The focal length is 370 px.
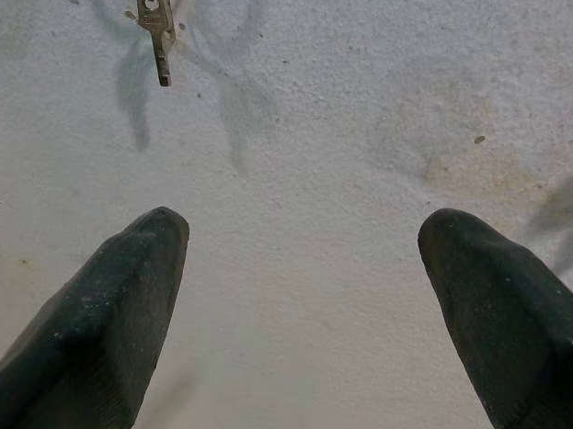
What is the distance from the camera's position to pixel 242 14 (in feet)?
0.54

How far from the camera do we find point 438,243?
93mm

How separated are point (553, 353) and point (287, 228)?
0.554 ft

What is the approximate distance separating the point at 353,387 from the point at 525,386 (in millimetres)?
238

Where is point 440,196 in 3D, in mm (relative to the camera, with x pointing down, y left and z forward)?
(-9, -75, 184)

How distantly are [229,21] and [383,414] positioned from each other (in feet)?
0.93

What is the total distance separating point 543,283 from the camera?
0.212ft

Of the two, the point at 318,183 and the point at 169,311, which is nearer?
the point at 169,311

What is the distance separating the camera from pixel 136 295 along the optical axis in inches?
2.62

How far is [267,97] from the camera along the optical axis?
0.596ft

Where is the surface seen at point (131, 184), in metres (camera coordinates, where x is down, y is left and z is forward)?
(-0.019, 0.098, 0.233)

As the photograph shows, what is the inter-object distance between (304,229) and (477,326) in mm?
145

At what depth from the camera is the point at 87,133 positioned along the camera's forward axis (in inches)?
8.71

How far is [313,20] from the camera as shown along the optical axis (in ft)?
0.52

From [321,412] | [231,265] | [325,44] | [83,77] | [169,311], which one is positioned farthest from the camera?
[321,412]

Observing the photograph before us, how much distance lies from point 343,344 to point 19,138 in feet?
0.83

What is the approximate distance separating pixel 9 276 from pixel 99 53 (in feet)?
0.81

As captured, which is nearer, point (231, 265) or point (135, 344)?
point (135, 344)

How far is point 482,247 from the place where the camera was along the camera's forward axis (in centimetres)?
7.6

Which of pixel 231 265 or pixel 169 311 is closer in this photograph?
pixel 169 311

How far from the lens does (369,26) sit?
154mm

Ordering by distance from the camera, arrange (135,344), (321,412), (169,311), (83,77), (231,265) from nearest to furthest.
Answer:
(135,344), (169,311), (83,77), (231,265), (321,412)

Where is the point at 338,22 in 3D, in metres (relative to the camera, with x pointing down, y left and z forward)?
(-0.081, -0.022, 0.156)
